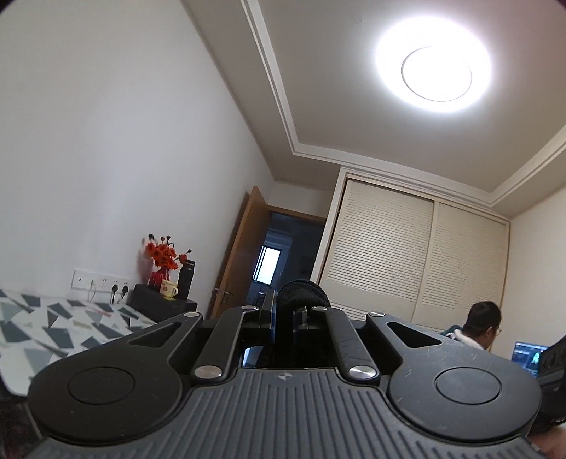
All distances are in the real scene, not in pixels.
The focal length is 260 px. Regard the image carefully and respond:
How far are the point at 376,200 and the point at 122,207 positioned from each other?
2197 millimetres

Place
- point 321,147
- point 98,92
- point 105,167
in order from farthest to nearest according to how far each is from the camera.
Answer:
point 321,147, point 105,167, point 98,92

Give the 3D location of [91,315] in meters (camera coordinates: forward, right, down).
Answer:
(0.930, -0.888, 0.387)

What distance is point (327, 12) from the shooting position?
114.3 cm

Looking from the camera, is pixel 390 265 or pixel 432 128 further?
pixel 390 265

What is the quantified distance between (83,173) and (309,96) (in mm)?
1774

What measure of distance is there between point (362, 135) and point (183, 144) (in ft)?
5.150

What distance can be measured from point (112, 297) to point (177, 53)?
1501 mm

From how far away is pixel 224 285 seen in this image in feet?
8.846

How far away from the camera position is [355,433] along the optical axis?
39 millimetres

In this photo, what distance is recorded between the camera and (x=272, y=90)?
192.1 cm

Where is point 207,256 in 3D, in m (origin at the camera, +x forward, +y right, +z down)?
(2.286, -0.678, 0.225)

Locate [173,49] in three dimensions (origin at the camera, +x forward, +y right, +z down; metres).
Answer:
(1.189, -0.658, -1.089)

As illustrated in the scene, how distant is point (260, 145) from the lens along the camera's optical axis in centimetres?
284.2

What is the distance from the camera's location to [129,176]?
1216 mm

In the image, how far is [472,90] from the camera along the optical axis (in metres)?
1.187

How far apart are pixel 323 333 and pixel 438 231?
8.568 ft

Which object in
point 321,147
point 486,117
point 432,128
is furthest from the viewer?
point 321,147

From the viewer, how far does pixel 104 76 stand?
2.762 ft

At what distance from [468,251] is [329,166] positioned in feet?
5.844

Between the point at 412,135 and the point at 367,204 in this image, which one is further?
the point at 367,204

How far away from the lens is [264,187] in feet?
10.945

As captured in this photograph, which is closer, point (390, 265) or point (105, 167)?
point (105, 167)
